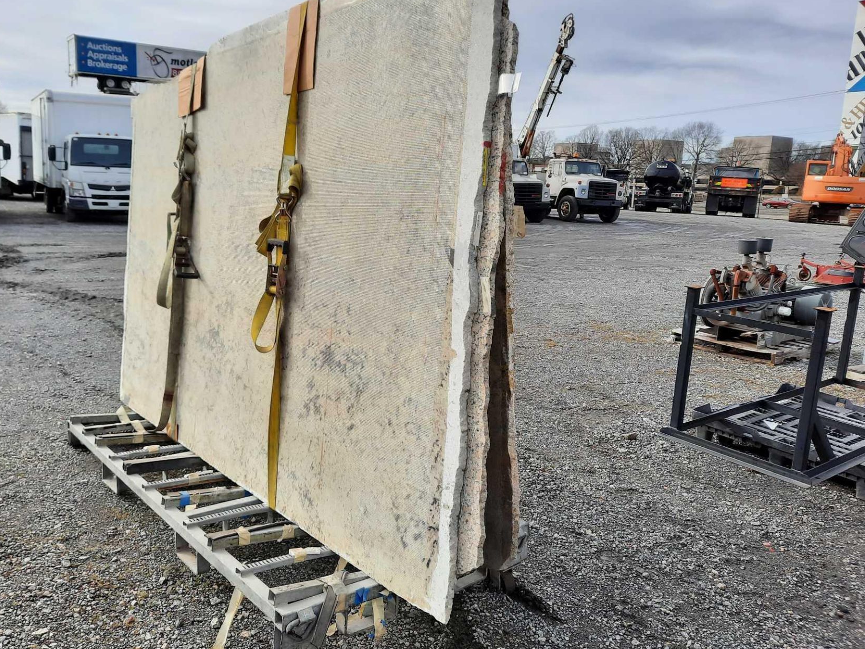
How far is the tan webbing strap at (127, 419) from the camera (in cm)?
350.2
